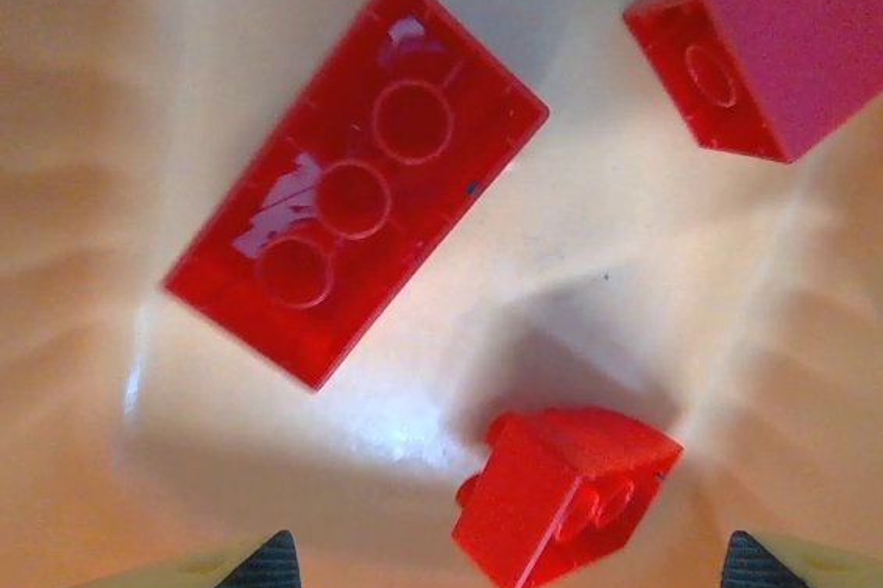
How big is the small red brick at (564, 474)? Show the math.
True size ≈ 4.6 cm
Edges: (496, 586), (604, 410)
Size in the image = √((604 − 496)² + (586 − 410)²) = 206 px
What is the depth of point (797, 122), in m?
0.096
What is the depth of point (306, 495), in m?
0.143
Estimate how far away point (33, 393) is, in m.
0.104
